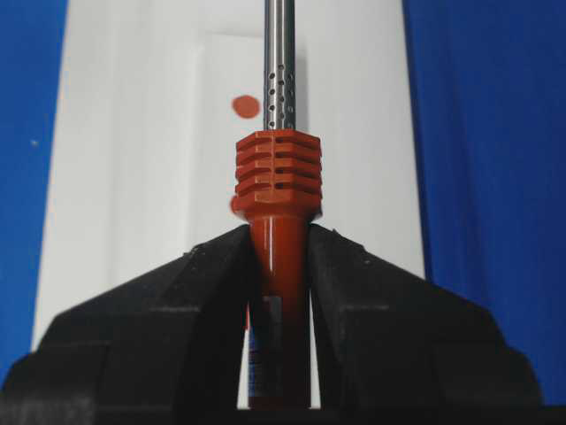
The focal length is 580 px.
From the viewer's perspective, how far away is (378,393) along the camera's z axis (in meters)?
0.069

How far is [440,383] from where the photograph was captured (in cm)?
7.1

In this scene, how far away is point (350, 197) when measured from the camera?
0.362 meters

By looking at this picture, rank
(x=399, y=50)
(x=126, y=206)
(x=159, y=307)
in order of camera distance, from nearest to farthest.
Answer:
1. (x=159, y=307)
2. (x=126, y=206)
3. (x=399, y=50)

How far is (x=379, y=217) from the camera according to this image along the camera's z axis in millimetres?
361

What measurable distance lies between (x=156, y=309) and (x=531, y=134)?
37.6 cm

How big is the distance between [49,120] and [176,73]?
8.3 cm

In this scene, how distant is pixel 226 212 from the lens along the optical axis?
34.4 cm

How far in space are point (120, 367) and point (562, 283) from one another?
361mm

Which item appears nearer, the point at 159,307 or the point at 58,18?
the point at 159,307

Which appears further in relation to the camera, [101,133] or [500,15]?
[500,15]

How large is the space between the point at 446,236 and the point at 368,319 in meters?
0.299

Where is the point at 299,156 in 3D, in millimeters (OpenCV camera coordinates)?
(5, -17, 152)

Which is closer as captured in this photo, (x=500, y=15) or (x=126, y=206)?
(x=126, y=206)

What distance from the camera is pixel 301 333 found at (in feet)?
0.478

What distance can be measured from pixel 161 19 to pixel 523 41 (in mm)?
260

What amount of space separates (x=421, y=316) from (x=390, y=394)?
0.052 ft

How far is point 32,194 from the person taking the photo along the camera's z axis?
1.097 ft

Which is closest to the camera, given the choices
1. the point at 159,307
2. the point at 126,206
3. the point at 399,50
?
the point at 159,307

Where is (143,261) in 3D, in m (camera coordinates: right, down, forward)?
(-0.078, 0.024, 0.331)

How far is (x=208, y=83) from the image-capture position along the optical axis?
37.0 cm

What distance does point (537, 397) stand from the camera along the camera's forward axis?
6.9cm

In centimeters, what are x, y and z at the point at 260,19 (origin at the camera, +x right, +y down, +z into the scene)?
(-1.3, -13.7, 39.1)
